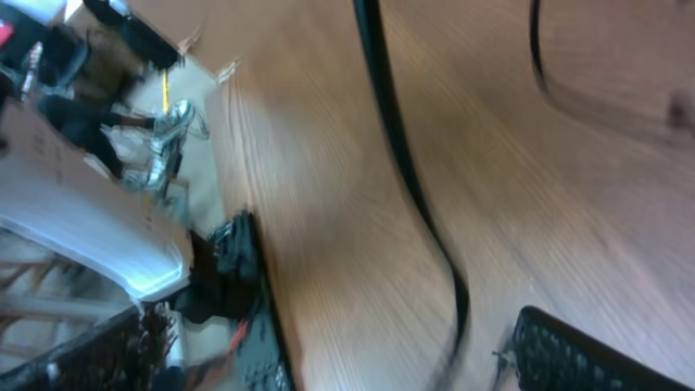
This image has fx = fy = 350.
The distance from the surface at (601, 78) to the surface at (313, 356) is 45 cm.
The camera depth at the surface at (217, 275) is 41 cm.
Of the surface at (454, 43) and the surface at (601, 78), the more remote from the camera is the surface at (454, 43).
Of the surface at (313, 356) and the surface at (564, 246), the one sitting further away is the surface at (313, 356).
Measured from the camera, the surface at (649, 158) is 33 cm away.
Looking through the camera, the surface at (631, 45) is about 38 cm away.
The real-world distance between the surface at (454, 43) and the surface at (649, 158) is approximately 28 cm.
